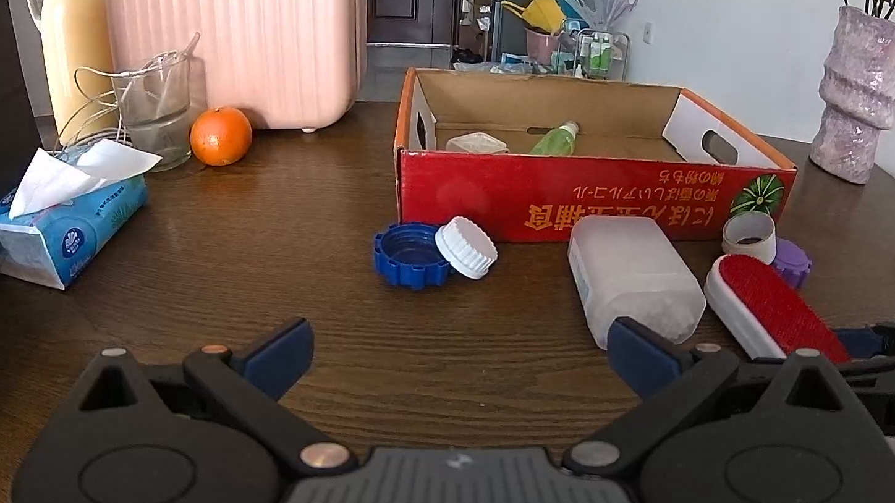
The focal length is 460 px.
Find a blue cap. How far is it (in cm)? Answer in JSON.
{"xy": [407, 257], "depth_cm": 29.2}
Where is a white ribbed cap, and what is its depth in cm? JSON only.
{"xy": [465, 245], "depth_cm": 27.7}
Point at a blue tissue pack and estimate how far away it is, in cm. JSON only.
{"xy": [67, 237], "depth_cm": 23.9}
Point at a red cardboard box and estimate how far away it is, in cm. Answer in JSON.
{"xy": [665, 178], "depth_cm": 30.8}
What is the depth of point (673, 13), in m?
1.489
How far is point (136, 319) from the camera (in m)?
0.233
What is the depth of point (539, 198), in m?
0.310
